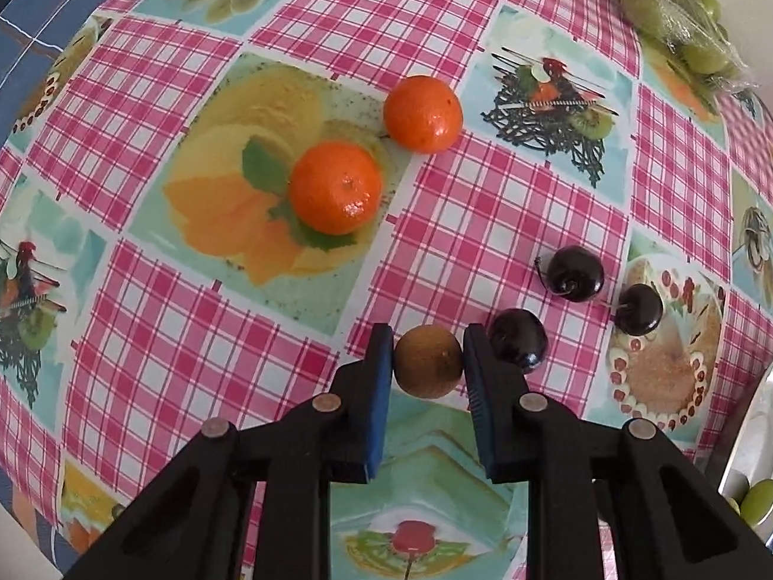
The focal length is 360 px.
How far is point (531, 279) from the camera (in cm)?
17.0
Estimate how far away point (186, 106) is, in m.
0.153
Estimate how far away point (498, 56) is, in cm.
20.2
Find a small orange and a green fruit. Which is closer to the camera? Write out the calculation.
Small orange: pixel (420, 111), depth ≈ 14.7 cm
Green fruit: pixel (589, 122), depth ≈ 20.5 cm
Compare the depths: 14.7 < 20.5
Closer to the camera: small orange
